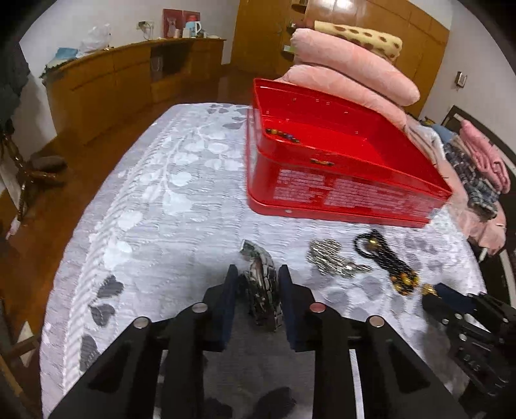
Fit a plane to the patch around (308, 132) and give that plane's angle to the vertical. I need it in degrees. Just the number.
89
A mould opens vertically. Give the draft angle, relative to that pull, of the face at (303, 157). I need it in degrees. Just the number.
0
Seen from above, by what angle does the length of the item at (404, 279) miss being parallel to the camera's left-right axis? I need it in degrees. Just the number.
60
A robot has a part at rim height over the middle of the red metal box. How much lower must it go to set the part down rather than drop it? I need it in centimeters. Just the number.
7
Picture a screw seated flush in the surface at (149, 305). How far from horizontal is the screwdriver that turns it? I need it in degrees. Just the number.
90
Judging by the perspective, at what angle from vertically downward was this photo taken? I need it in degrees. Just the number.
43
